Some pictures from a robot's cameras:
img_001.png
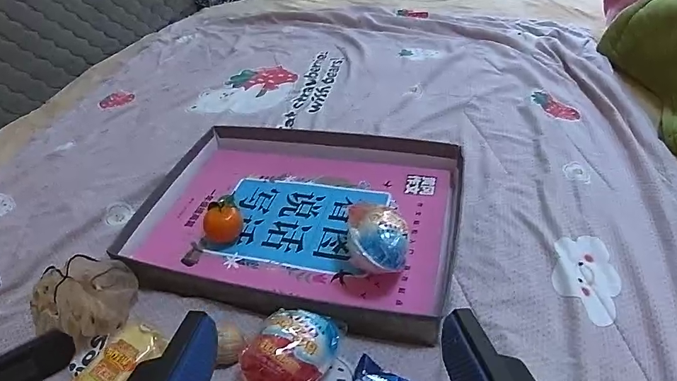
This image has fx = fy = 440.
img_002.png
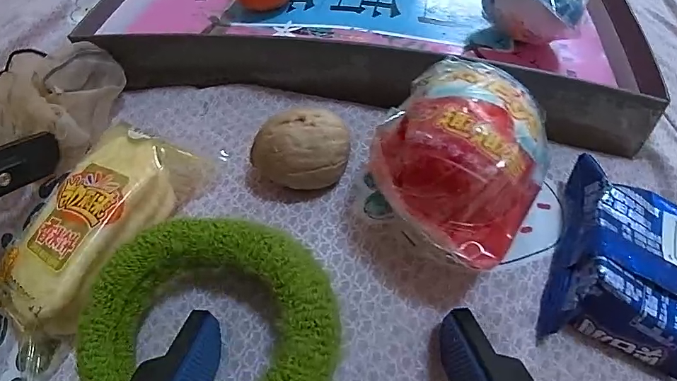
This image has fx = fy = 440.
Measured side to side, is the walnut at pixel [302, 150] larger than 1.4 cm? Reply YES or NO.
YES
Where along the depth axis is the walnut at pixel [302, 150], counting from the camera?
14.0 cm
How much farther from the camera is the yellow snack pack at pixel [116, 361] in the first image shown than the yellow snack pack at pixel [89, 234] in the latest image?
15.2 cm
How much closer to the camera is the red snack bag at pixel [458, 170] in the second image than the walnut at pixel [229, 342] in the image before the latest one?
17.8 cm
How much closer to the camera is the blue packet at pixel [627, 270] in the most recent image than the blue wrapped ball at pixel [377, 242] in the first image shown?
21.6 cm
